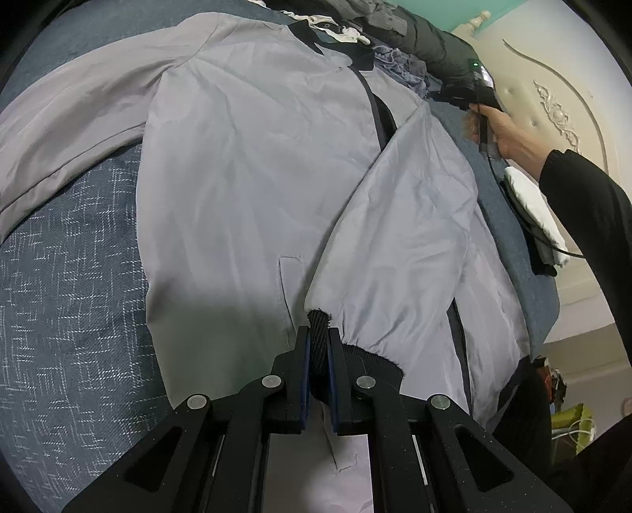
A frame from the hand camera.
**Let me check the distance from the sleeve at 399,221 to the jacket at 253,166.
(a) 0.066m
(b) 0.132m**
b

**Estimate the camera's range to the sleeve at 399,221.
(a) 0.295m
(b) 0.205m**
b

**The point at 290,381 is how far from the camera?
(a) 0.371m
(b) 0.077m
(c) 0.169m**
b

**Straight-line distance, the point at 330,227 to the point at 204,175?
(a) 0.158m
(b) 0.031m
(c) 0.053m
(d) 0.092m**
d

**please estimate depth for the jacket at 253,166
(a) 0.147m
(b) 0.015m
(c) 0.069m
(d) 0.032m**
a

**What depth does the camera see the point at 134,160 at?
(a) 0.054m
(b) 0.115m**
b

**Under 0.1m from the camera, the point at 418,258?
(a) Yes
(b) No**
b

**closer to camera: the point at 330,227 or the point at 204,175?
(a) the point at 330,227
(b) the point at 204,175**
b

